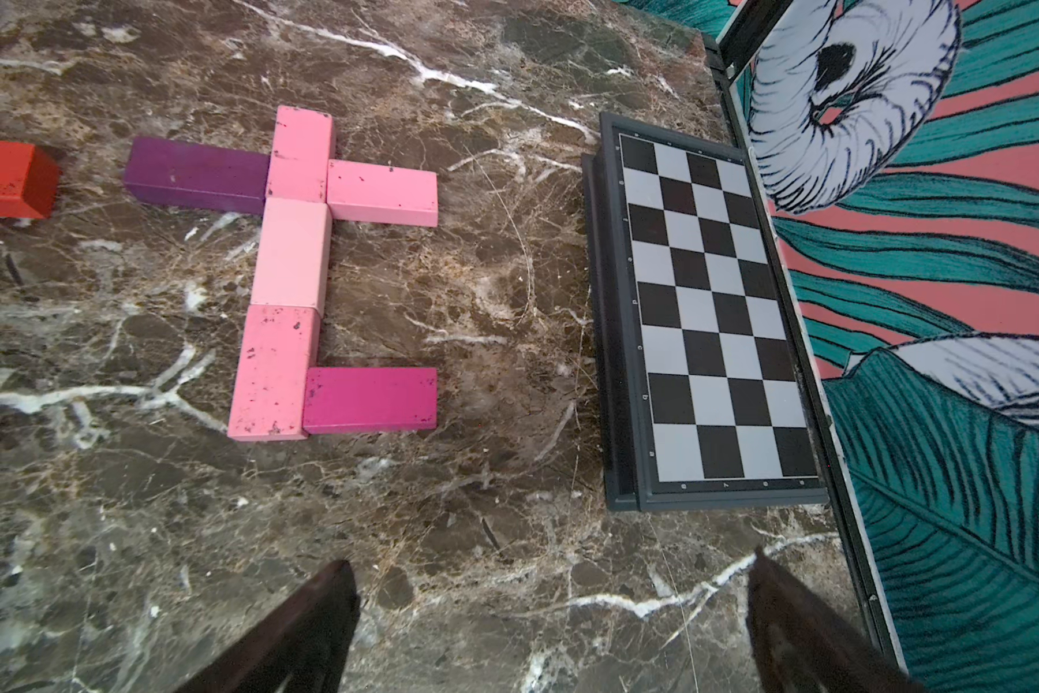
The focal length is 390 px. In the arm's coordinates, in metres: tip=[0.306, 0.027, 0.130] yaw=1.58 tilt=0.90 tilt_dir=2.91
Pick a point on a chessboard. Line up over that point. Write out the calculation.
Chessboard: at (707, 301)
Where the gripper would land: (485, 554)
Error right in the picture ≈ 0.128 m
Error up in the picture ≈ 0.139 m
Picture right, in the arm's axes = (cos(yaw), sin(yaw)) = (cos(1.58), sin(1.58)) = (-0.009, 1.000)
Picture up, in the arm's axes = (-sin(yaw), cos(yaw)) = (-1.000, -0.009)
Move = error right × picture right + error up × picture up = 0.128 × (-0.009, 1.000) + 0.139 × (-1.000, -0.009) = (-0.140, 0.127) m
Target = tip + move = (0.306, 0.027) + (-0.140, 0.127) = (0.166, 0.154) m
Length of the move = √((-0.140)² + 0.127²) = 0.189 m
Lined up to begin with (within 0.02 m)? 0.189 ≥ 0.02, so no
